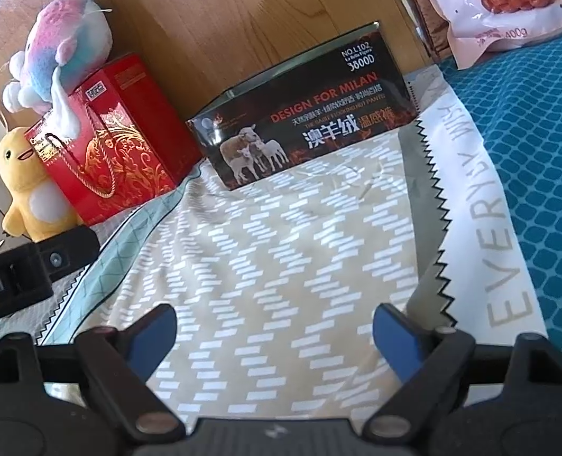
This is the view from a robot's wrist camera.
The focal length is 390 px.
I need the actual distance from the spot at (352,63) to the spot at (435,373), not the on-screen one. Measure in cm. 27.9 centimeters
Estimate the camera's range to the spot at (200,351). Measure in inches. 8.4 inches
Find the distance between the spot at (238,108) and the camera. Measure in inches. 13.5 inches
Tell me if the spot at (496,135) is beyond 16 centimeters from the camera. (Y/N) Y
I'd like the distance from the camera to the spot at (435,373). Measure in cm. 7.2 centimeters
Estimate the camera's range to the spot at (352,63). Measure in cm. 29.6 centimeters
